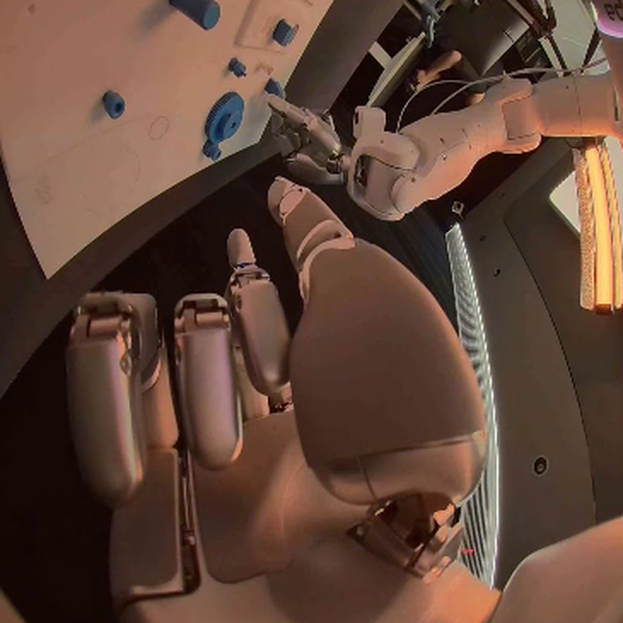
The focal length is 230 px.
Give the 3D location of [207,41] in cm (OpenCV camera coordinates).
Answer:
(-9.2, -18.7, 13.1)

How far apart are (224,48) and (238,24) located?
2.4cm

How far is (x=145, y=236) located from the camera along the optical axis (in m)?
0.271

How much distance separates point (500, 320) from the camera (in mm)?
1434

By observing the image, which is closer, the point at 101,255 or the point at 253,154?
the point at 101,255

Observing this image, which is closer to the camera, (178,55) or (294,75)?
(178,55)

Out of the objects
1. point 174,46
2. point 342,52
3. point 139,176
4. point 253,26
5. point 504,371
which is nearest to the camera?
point 174,46

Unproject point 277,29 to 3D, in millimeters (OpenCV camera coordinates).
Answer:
(-37, -249, 175)

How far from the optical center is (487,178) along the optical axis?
213.6cm

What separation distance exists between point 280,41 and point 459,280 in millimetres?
2406

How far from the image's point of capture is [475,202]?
7.502 ft

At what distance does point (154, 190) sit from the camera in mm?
219

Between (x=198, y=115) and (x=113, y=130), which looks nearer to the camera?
(x=113, y=130)

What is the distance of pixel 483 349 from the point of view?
1.454 m

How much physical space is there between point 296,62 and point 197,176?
21.7 centimetres

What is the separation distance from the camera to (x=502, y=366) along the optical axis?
1.262m

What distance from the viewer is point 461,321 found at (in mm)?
1767

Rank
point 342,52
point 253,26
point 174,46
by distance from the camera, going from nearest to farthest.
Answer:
1. point 174,46
2. point 253,26
3. point 342,52

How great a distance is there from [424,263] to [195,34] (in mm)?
2102

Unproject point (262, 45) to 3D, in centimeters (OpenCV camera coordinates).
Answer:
(-5.5, -23.7, 18.2)

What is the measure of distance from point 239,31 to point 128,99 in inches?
4.84

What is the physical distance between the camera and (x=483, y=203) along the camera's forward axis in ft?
7.378

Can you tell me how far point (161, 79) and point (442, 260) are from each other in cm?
262.5
